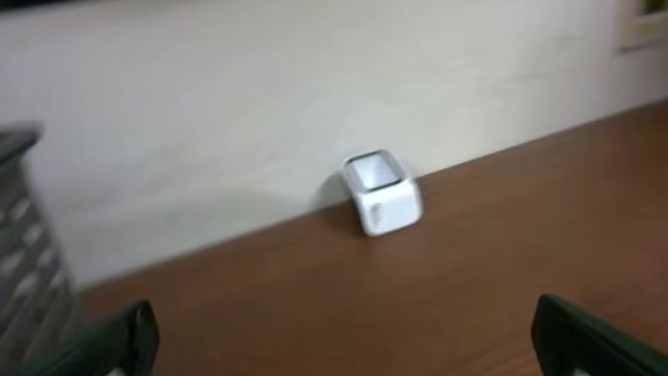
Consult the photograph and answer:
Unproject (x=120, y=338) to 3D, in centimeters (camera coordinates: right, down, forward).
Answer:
(-4.6, 3.3, 8.5)

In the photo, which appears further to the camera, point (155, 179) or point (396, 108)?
point (396, 108)

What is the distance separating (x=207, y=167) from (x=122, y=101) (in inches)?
5.78

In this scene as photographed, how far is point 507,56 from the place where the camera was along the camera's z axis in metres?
0.682

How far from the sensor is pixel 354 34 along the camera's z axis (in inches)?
23.24

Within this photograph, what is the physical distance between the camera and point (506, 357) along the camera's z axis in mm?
356

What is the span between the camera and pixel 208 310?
50.2 centimetres

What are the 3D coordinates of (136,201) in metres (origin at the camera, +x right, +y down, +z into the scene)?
(-0.300, 0.020, 0.593)

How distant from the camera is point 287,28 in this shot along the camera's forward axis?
0.559 metres

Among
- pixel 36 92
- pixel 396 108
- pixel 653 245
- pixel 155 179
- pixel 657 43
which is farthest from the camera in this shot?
pixel 657 43

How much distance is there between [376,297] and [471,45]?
0.464 metres

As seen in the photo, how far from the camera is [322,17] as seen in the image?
0.567 m

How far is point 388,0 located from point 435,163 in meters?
0.301

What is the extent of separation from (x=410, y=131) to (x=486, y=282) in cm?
32.0

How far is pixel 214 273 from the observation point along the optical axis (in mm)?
572

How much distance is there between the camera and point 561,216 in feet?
1.734

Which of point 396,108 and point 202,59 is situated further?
point 396,108

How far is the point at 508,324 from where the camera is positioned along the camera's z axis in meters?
0.389

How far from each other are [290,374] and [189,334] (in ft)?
0.503

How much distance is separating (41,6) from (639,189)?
2.762 ft

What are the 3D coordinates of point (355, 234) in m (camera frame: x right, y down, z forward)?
(0.033, 0.071, 0.591)

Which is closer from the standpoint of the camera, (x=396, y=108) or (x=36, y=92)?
(x=36, y=92)

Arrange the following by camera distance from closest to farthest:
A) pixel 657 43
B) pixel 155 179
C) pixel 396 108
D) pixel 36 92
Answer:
pixel 36 92
pixel 155 179
pixel 396 108
pixel 657 43
